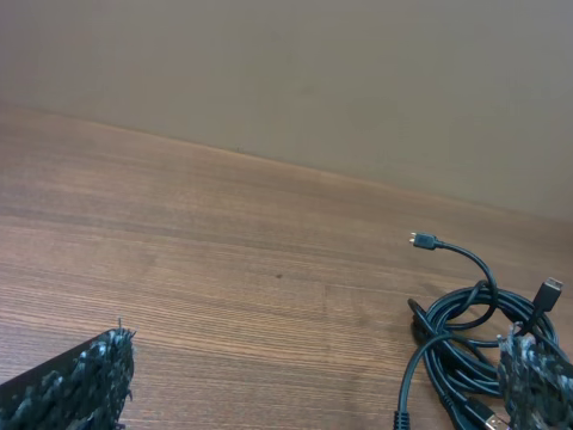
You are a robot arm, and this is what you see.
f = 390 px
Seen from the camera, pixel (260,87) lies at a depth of 573 mm.
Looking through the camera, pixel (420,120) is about 586 mm away.
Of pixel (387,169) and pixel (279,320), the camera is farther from pixel (387,169).
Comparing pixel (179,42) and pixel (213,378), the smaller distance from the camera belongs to pixel (213,378).
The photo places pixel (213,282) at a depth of 359 mm.
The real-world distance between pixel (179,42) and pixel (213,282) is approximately 361 mm.
